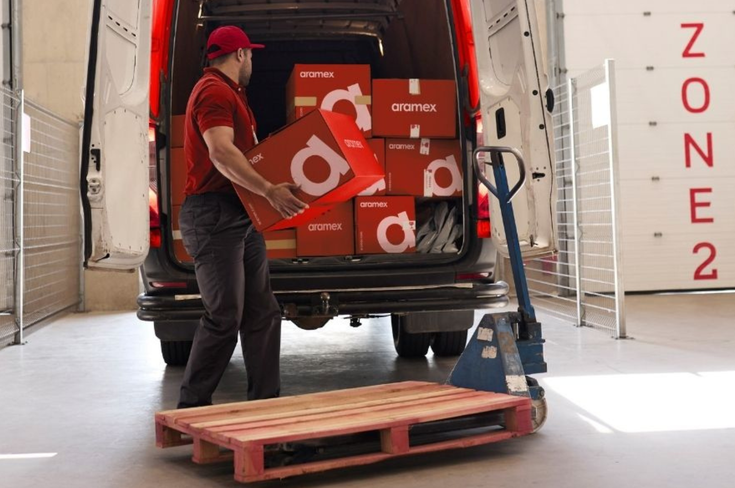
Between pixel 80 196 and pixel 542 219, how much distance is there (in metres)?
2.20

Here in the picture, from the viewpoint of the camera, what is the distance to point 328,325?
8456 millimetres

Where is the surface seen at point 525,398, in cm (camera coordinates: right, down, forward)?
(63, 62, 367)

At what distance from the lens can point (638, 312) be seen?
8826mm

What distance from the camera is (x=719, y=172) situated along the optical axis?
10560mm

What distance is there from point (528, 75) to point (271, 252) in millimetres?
1624

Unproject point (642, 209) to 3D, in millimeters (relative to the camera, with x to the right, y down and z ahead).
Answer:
(3151, -398, 10525)

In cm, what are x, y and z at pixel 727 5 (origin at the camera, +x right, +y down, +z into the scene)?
(416, -276, 1063)

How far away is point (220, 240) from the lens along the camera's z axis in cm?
385

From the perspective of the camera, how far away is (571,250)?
31.9 feet

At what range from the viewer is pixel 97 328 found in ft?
27.4

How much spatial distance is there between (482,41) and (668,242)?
6619 millimetres

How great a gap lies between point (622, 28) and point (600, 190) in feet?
6.26

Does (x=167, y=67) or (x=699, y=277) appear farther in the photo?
(x=699, y=277)

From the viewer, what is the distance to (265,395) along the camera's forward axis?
4.02m

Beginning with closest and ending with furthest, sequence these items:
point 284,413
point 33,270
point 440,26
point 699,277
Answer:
point 284,413, point 440,26, point 33,270, point 699,277

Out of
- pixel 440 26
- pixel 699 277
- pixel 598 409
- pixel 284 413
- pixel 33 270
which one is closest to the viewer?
pixel 284 413

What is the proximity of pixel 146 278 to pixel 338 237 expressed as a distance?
1.06 metres

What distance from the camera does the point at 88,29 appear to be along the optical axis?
12.9 ft

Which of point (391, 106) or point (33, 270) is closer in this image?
point (391, 106)

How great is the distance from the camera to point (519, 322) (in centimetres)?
387

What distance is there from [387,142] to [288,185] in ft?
4.61

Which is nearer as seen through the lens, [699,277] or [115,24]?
[115,24]
